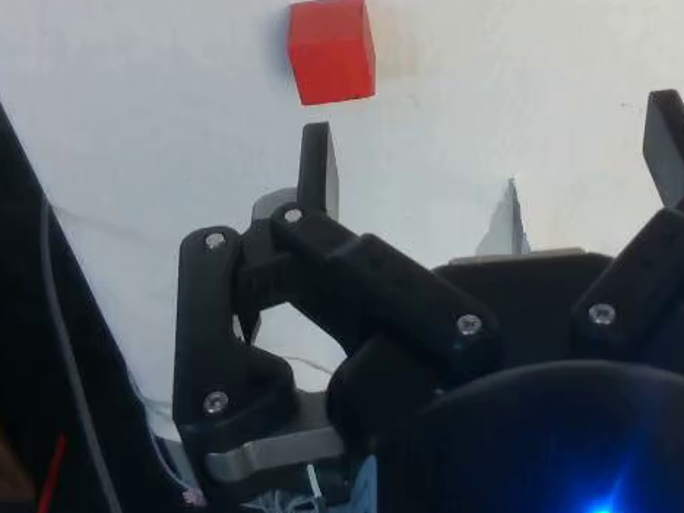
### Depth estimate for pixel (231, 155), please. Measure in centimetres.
It's about 69.4 centimetres away.

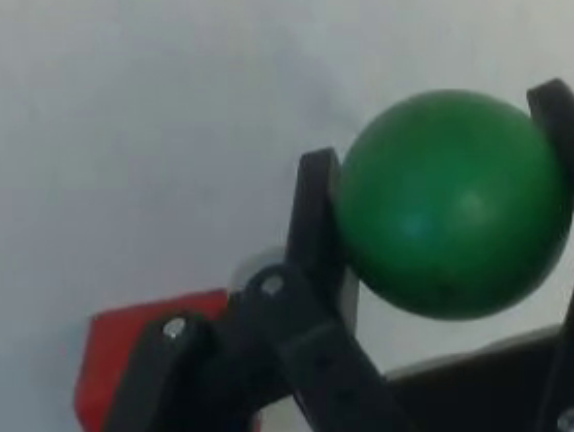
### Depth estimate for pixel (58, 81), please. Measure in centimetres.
It's about 39.3 centimetres away.

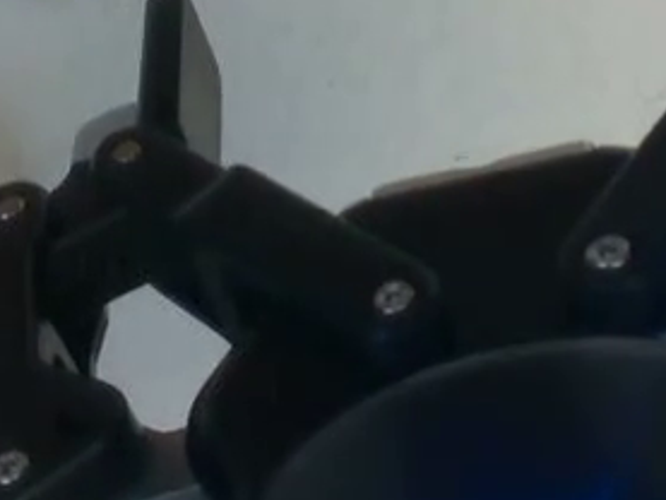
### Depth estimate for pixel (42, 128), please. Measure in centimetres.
It's about 49.6 centimetres away.

